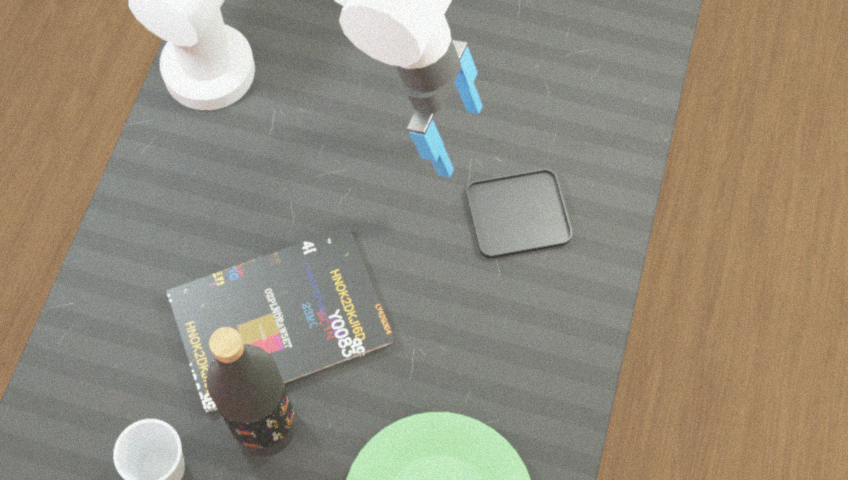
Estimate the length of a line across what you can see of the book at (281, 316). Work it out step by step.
True size ≈ 23.9 cm
Edge pixels: (186, 352), (371, 283)
Size in pixels = √((371 - 186)² + (352 - 283)²) = 197 px
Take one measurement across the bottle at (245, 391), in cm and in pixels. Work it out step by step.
True size ≈ 7.2 cm
Edge pixels: (217, 408), (279, 373)
Size in pixels = √((279 - 217)² + (408 - 373)²) = 71 px
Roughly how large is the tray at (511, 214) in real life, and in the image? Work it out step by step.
True size ≈ 12.2 cm
Edge pixels: (472, 221), (564, 205)
Size in pixels = √((564 - 472)² + (221 - 205)²) = 93 px
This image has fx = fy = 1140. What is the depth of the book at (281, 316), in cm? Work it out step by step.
Depth = focal length × true size / size in pixels = 1140 × 23.9 / 197 = 138.3 cm
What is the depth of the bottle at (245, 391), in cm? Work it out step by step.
Depth = focal length × true size / size in pixels = 1140 × 7.2 / 71 = 115.6 cm
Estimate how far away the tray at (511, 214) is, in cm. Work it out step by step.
Depth = focal length × true size / size in pixels = 1140 × 12.2 / 93 = 149.5 cm
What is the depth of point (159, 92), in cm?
154.1
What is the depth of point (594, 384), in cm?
137.5
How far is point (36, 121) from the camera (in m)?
2.344
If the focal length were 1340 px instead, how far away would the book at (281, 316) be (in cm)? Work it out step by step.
Depth = focal length × true size / size in pixels = 1340 × 23.9 / 197 = 162.6 cm
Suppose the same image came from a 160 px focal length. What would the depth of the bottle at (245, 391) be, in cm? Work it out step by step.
Depth = focal length × true size / size in pixels = 160 × 7.2 / 71 = 16.2 cm
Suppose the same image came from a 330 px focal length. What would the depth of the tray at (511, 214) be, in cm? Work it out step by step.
Depth = focal length × true size / size in pixels = 330 × 12.2 / 93 = 43.3 cm
